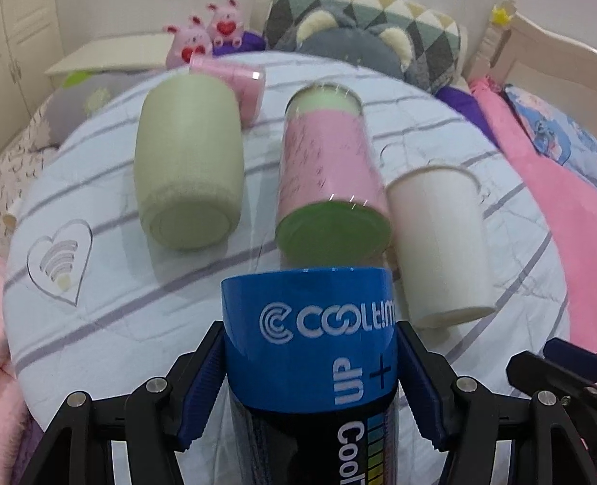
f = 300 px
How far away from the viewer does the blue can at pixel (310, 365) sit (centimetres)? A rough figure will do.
8 centimetres
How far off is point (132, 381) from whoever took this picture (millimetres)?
130 millimetres
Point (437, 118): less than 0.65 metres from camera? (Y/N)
Y
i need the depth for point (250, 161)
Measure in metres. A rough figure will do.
0.24 metres
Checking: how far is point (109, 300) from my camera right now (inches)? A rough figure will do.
6 inches
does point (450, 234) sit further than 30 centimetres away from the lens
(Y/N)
N
